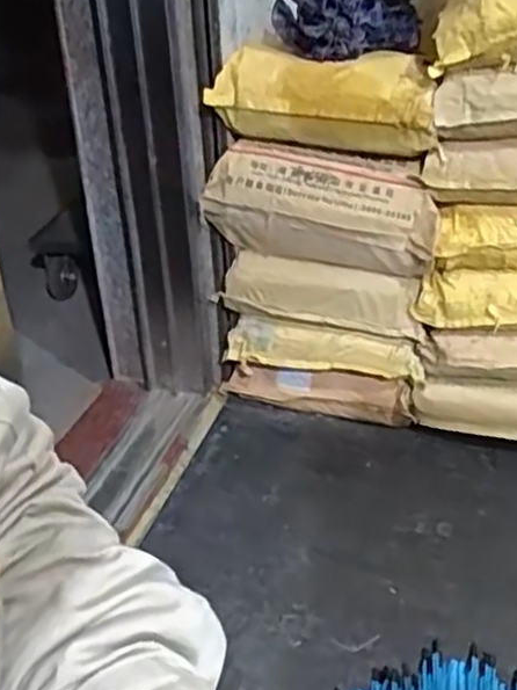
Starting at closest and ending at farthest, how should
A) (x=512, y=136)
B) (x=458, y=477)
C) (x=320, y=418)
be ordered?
1. (x=512, y=136)
2. (x=458, y=477)
3. (x=320, y=418)

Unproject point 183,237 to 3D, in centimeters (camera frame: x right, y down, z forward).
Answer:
(-15.2, -22.1, 156.0)

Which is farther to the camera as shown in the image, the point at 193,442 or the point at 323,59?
the point at 193,442

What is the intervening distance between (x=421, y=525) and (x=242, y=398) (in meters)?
0.51

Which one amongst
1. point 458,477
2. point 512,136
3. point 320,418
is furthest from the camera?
point 320,418

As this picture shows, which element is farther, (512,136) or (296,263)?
(296,263)

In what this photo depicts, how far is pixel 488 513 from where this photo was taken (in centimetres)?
137.0

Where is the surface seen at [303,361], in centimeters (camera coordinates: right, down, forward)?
(9.3, 3.3, 158.0)

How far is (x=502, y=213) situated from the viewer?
54.34 inches

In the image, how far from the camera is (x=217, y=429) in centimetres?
164.0

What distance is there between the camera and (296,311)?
1.54 m

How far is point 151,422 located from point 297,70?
86.0 centimetres

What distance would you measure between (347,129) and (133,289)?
59.2 centimetres

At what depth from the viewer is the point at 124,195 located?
1.55 meters

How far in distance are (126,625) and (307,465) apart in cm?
126.3

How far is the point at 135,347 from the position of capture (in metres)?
1.73

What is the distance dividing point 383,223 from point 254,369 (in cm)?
43.2

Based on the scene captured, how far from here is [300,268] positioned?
59.31 inches

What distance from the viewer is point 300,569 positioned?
4.509 ft

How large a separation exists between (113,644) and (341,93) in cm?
119.0

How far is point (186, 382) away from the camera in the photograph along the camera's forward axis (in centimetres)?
170.3

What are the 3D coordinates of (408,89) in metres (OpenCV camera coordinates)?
(0.260, -0.443, 1.291)

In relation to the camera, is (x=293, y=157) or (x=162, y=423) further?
(x=162, y=423)
